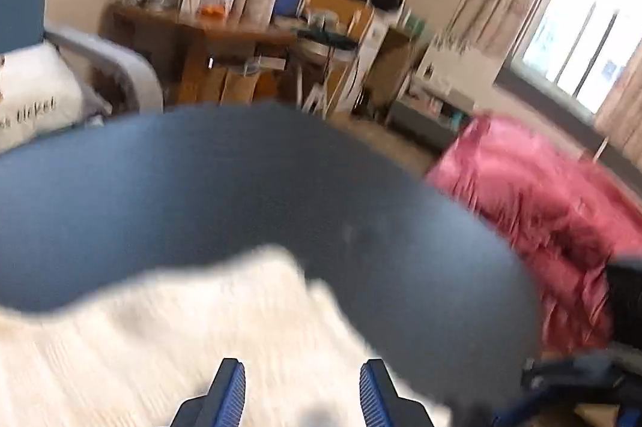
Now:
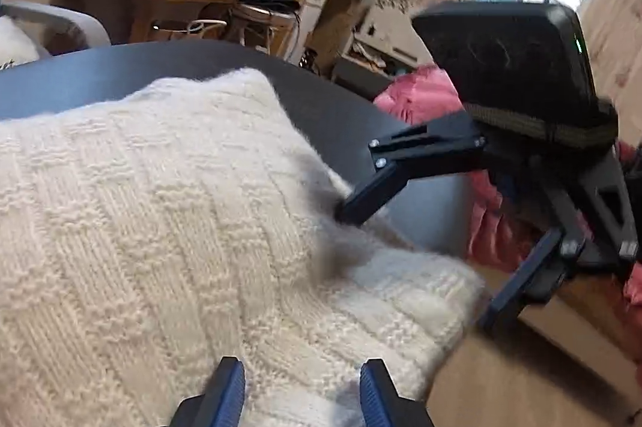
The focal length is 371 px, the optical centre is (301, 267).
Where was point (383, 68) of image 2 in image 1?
[439, 113]
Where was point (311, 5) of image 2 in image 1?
[369, 45]
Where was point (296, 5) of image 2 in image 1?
[354, 45]
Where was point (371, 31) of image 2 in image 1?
[428, 73]
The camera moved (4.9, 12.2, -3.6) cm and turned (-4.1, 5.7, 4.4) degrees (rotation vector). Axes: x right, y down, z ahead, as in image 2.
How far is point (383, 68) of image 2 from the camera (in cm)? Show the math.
Same point in image 1: (439, 113)
Lens distortion: too large to triangulate
Depth ~ 230.1 cm
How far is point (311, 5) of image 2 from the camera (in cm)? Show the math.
Same point in image 1: (369, 45)
Lens distortion: too large to triangulate
Depth ~ 181.3 cm
